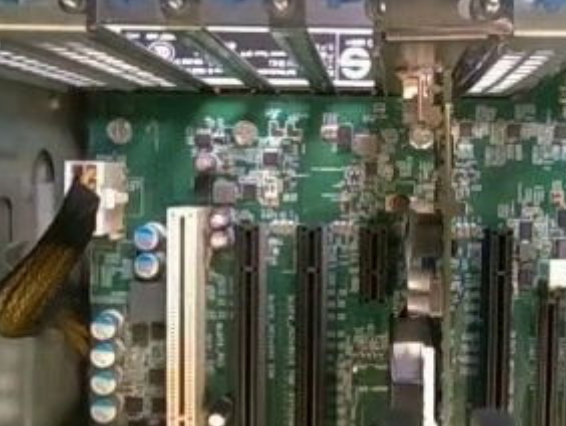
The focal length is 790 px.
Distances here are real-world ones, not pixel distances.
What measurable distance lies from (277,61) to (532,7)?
0.07 m

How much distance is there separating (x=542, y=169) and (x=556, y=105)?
0.86 inches

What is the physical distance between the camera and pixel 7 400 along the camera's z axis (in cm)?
23.7

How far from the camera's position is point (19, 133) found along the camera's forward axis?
24.3 centimetres

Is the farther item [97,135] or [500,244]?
[97,135]

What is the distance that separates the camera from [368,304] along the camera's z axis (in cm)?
26.3

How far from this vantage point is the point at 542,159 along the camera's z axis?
0.26 metres

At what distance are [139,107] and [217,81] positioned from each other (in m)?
0.04

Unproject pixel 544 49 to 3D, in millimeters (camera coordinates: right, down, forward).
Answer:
(55, -35, 162)

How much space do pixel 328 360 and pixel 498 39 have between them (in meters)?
0.14

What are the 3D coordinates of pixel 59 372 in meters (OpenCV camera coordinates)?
(-0.073, 0.053, 0.270)

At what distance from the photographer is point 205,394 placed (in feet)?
0.88

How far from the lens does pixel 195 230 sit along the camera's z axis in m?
0.26

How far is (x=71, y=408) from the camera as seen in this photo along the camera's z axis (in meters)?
0.28

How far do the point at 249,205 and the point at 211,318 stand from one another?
0.131ft

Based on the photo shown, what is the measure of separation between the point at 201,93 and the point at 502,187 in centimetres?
10.5

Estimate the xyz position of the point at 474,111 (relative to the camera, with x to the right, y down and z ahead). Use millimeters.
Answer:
(64, -34, 259)

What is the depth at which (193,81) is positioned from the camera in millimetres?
246

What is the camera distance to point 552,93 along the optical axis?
0.26m
